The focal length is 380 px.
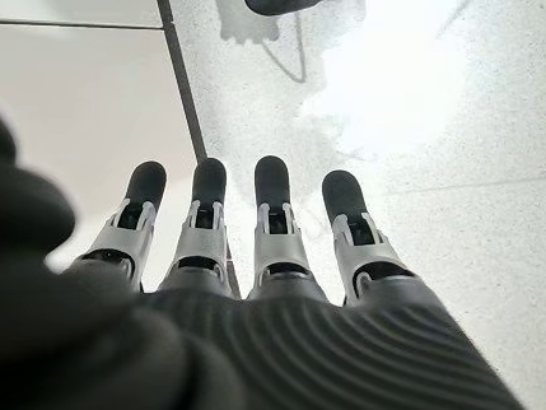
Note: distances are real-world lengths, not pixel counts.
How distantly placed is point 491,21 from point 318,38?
0.197m

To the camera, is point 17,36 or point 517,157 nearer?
point 17,36

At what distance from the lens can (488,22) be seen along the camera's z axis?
479 mm

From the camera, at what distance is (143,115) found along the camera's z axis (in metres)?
0.379

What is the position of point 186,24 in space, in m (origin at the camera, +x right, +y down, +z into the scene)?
(-0.124, -0.262, 0.520)

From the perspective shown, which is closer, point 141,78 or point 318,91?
point 141,78

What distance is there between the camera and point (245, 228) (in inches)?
24.83

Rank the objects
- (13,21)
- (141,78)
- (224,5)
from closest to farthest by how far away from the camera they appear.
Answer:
(13,21) < (141,78) < (224,5)

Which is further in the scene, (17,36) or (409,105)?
(409,105)

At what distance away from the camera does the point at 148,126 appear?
389mm

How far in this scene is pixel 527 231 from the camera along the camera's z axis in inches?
22.33

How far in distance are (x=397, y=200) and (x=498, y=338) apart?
0.846 feet

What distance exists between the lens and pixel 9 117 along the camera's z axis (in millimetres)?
222

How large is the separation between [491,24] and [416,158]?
17.8 centimetres

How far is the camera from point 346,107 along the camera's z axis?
54.1 cm

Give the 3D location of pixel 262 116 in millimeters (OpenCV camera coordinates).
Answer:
(-15, -132, 560)

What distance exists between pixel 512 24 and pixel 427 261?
326 mm

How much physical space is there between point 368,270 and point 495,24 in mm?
503

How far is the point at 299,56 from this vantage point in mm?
522

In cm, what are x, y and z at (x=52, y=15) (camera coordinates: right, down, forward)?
(-17.3, -15.0, 26.6)

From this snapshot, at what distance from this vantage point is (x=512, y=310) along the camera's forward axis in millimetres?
614

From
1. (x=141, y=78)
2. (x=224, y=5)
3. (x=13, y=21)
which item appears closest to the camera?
(x=13, y=21)

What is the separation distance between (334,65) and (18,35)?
0.394 m
